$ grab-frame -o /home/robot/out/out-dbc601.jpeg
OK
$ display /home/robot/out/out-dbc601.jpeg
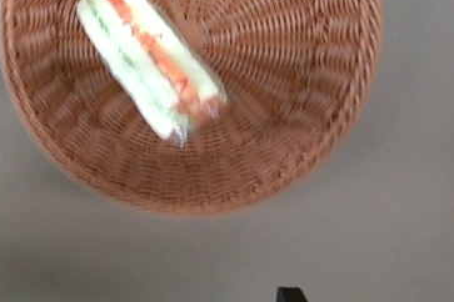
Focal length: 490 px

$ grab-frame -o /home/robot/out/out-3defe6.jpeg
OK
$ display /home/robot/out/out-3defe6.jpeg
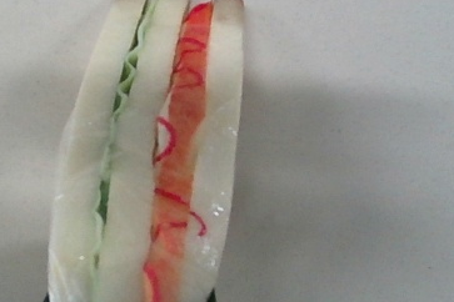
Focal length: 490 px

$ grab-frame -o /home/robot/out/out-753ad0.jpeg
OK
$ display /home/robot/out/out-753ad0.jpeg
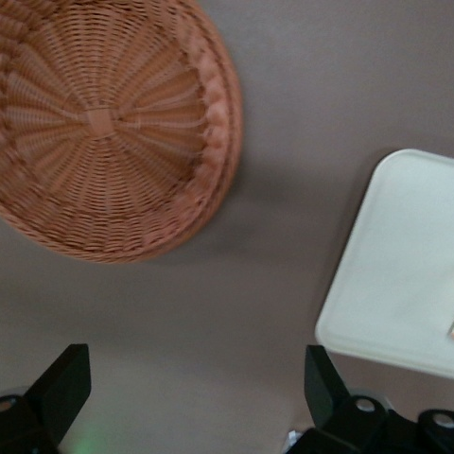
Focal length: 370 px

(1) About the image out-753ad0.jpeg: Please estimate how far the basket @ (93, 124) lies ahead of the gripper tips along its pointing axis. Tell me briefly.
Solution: That'd be 0.249 metres.
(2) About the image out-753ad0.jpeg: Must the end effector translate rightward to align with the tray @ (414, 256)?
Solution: yep
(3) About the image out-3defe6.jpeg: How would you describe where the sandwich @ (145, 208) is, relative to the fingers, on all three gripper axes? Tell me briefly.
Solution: 0.005 metres to the right, 0.040 metres up and 0.031 metres back to get there.
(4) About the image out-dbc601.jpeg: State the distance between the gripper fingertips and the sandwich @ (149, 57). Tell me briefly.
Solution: The gap is 0.198 metres.
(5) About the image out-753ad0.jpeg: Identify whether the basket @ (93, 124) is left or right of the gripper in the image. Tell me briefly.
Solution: Should be left.
